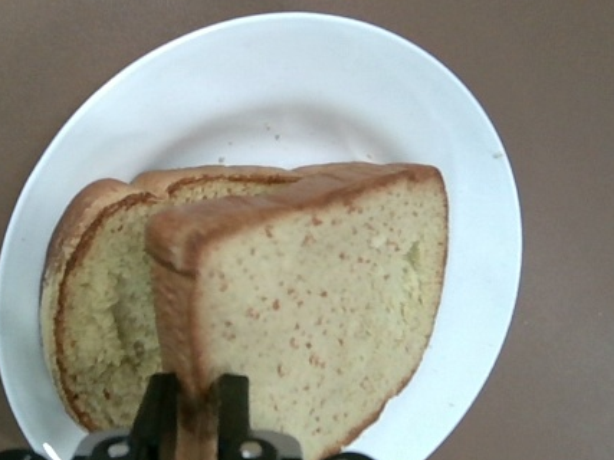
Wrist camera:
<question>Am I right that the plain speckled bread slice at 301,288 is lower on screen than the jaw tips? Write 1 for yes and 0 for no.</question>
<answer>0</answer>
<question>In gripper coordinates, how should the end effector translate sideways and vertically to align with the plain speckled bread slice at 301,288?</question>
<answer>3.1 centimetres right, then 3.3 centimetres up</answer>
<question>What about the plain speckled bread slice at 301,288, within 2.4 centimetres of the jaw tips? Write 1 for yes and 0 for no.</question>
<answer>0</answer>
